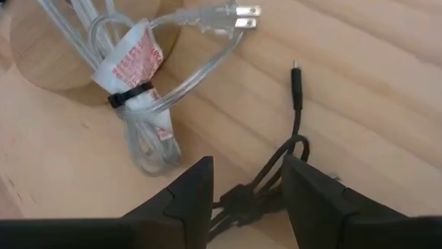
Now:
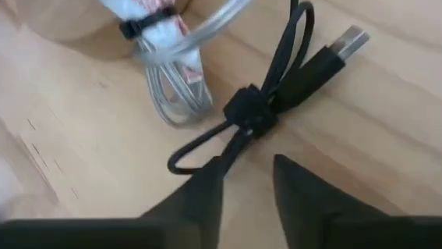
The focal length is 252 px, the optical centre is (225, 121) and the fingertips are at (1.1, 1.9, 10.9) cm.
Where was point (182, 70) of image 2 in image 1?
[156, 130]
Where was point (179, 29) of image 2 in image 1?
[154, 98]
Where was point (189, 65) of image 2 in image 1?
[161, 126]
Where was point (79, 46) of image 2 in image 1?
[65, 93]
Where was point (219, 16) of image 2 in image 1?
[183, 87]
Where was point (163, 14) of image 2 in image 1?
[141, 88]
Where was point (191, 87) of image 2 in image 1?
[163, 143]
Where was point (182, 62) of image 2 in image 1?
[155, 123]
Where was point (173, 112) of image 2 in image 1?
[147, 162]
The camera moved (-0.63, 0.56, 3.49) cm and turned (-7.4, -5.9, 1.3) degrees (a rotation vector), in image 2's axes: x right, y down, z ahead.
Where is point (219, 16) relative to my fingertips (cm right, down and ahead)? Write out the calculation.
Same point in image 1: (183, 87)
Lens distortion: small
With the camera's turn undone = (183, 87) rotated by (7.4, 5.9, -1.3) degrees = (207, 54)
Parallax in y = 54 - 16 = 38 px
Pixels from centre = 54 - 121 = -67 px
Depth = (focal length * move down - pixels from centre * move ahead) / parallax = (252 * 0.56 - (-67) * 3.49) / 38 = (141.12 - (-233.83)) / 38 = 374.95 / 38 = 9.9 cm
Right of the camera = (x - centre x) * depth / focal length = (219 - 225) * 9.9 / 252 = -0.2 cm
Down from the camera = (y - centre y) * depth / focal length = (16 - 121) * 9.9 / 252 = -4.1 cm
Offset = (right, down, depth) - fingertips = (-0.2, -4.1, 9.9) - (1.1, 1.9, 10.9) = (-1.3, -6.0, -1.0) cm
Between the fingers? no
